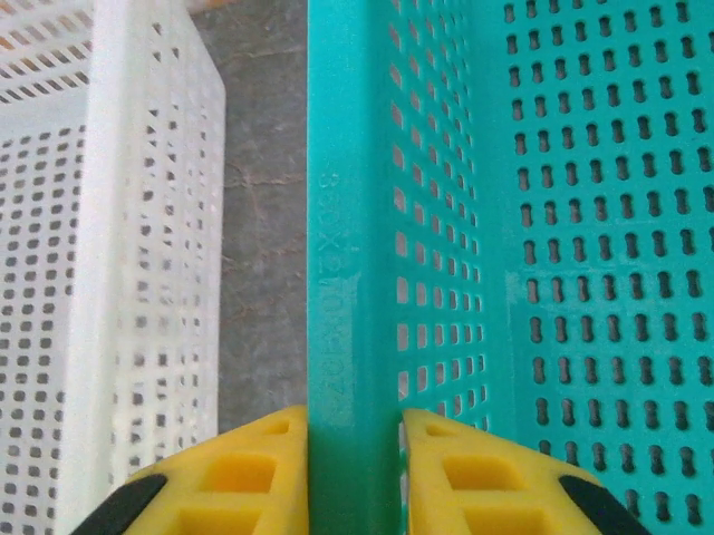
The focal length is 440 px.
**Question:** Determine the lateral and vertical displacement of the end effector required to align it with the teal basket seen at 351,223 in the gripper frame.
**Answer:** Move the gripper 0.2 centimeters left and 4.4 centimeters up.

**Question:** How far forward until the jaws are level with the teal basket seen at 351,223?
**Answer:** Still 0.8 centimeters.

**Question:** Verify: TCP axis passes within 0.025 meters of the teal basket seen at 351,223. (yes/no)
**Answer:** No.

